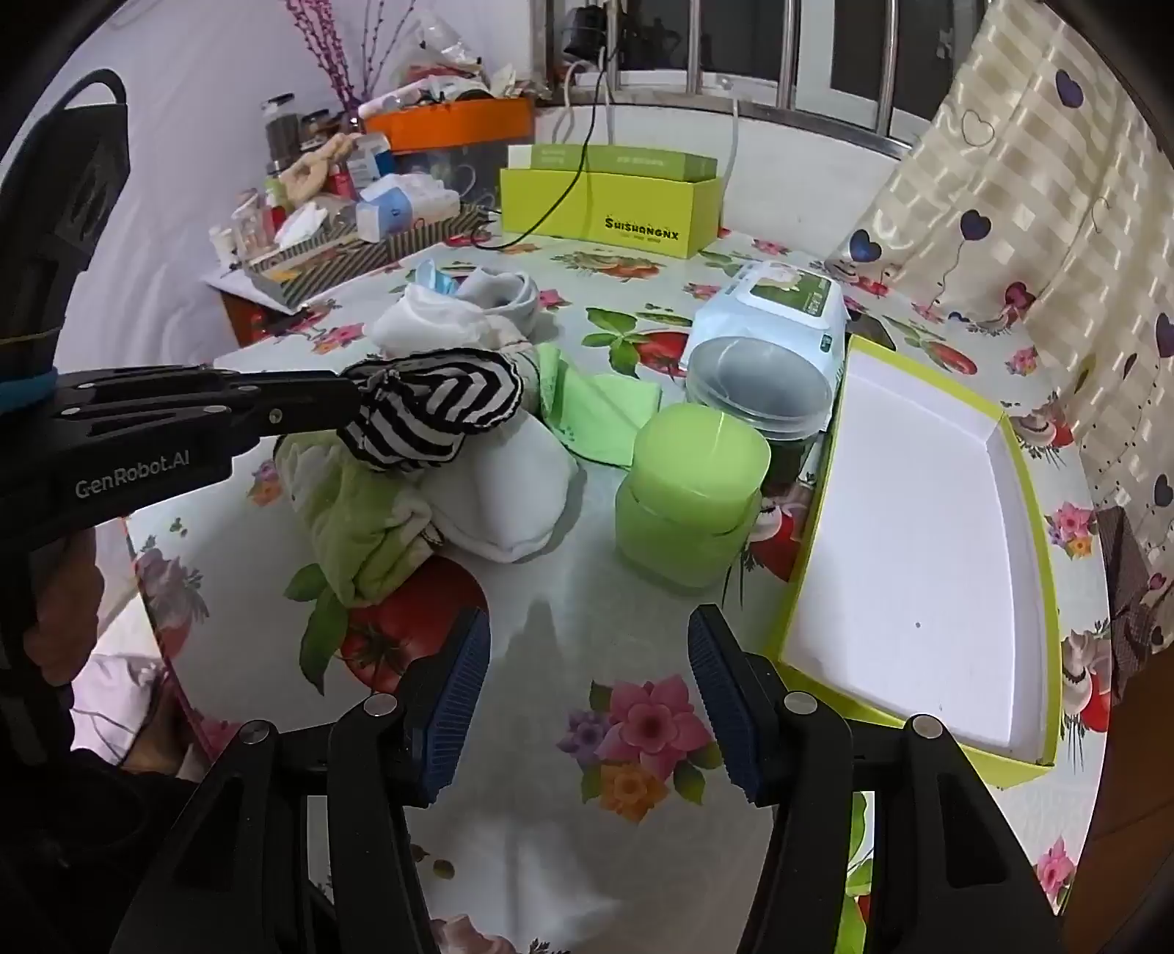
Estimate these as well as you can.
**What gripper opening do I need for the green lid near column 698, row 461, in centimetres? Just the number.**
4.6

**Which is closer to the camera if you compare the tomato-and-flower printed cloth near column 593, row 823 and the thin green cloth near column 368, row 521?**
tomato-and-flower printed cloth

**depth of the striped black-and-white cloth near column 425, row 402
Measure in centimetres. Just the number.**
15.6

